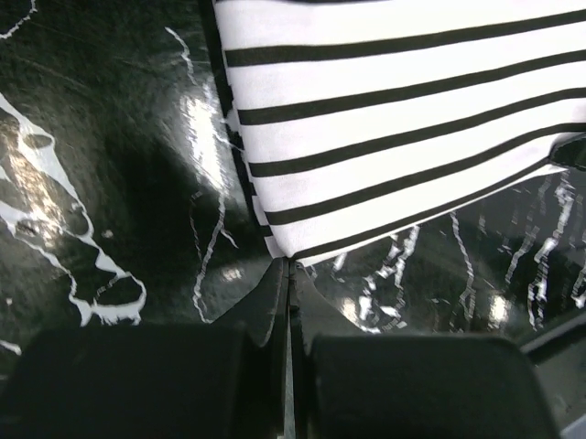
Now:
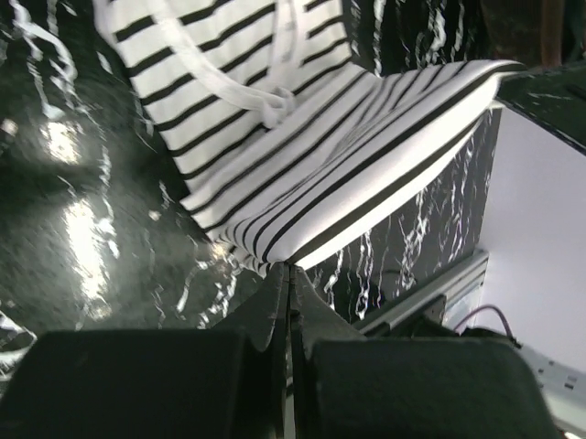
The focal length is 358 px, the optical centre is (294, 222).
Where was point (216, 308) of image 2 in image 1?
[387, 271]
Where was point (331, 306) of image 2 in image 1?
on the gripper
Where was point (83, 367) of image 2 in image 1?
on the gripper
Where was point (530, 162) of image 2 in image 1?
out of view
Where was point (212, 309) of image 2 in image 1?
[382, 272]
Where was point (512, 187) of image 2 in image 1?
out of view
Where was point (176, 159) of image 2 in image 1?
moved
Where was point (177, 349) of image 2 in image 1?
on the gripper
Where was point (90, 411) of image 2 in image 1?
on the gripper
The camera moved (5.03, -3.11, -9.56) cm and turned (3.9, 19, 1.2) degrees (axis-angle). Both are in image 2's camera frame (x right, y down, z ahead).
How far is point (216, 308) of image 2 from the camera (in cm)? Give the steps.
Same point in image 1: (387, 271)
Lens distortion: small
Without the rotation = (387, 271) rotated by (-3.9, -19, -1.2) degrees = (268, 294)
Disparity in x = 268 - 216 = 52 px
Pixels from centre = 268 - 294 = -26 px
Depth = (focal length * move right - pixels from centre * move ahead) / disparity = (358 * 5.03 - (-26) * (-9.56)) / 52 = (1800.74 - 248.56) / 52 = 1552.18 / 52 = 29.8 cm
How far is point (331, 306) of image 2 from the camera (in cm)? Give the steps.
Same point in image 1: it moves with the camera, so can't triangulate
Depth ~ 9.2 cm
